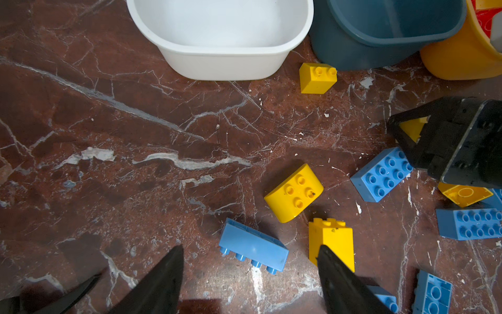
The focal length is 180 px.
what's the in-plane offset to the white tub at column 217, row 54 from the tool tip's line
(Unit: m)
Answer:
0.025 m to the left, 0.093 m up
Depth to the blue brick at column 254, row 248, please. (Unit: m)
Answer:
0.161 m
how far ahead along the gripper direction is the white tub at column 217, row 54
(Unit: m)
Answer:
0.107 m
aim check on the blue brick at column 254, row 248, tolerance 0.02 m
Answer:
Nope
